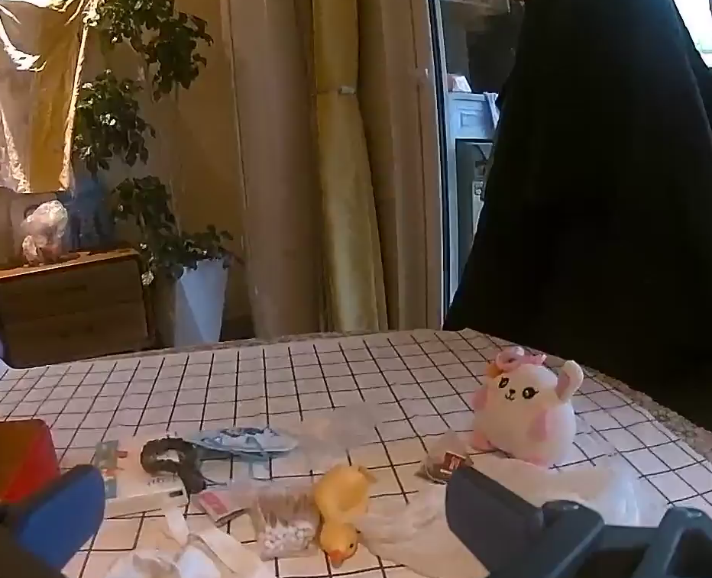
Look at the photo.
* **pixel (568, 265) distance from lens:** 824 millimeters
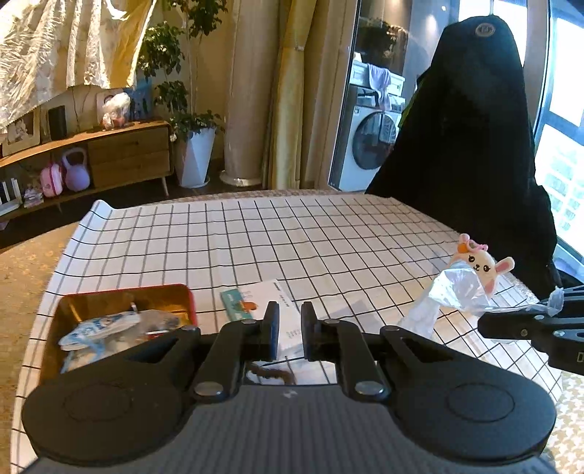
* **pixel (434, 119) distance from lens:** 687 millimeters
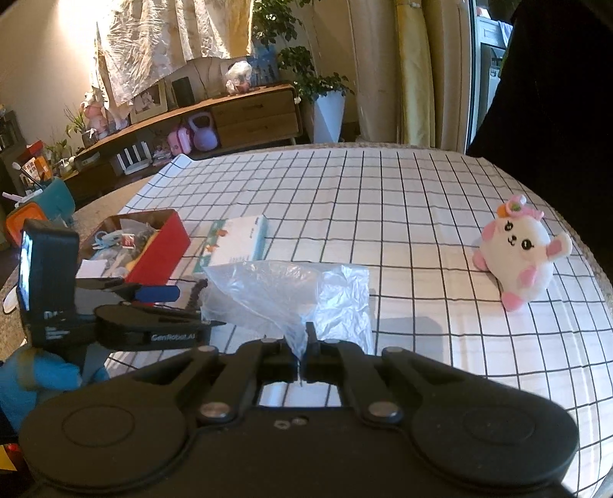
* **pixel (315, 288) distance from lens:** 152 millimeters
